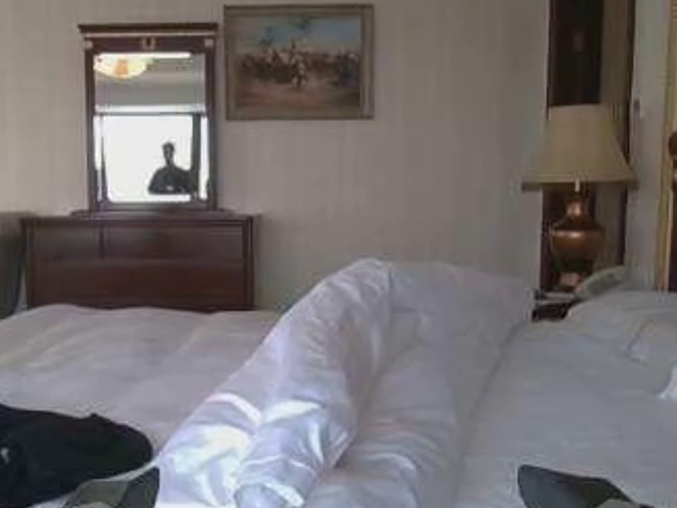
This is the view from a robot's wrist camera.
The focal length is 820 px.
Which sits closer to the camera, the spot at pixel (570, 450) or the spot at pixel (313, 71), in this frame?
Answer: the spot at pixel (570, 450)
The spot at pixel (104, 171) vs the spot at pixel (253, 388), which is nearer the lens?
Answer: the spot at pixel (253, 388)
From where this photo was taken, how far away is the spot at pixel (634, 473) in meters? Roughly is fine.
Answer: 1.2 meters
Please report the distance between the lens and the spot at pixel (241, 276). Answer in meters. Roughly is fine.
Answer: 4.0 meters
